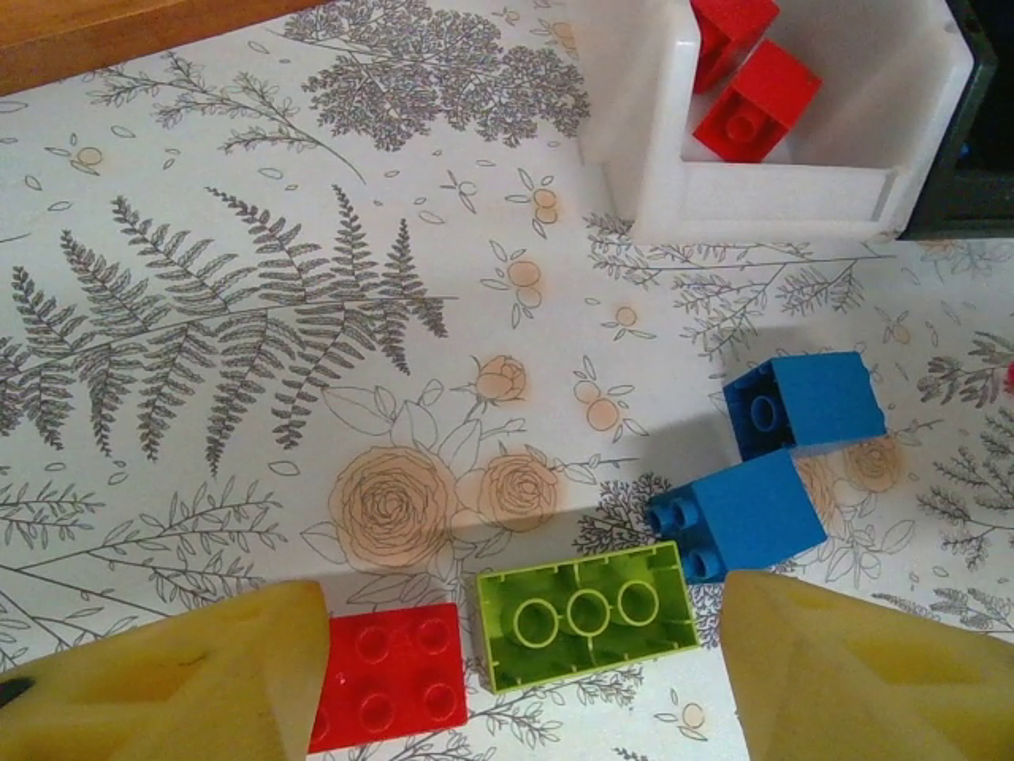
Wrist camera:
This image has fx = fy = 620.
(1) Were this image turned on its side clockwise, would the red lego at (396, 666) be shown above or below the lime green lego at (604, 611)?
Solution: Above
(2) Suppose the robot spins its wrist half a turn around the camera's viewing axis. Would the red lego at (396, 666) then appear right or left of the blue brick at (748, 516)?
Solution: Right
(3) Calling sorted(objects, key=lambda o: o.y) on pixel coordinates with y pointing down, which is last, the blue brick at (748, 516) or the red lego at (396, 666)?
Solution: The red lego
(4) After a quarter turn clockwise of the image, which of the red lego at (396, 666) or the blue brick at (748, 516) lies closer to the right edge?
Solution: The blue brick
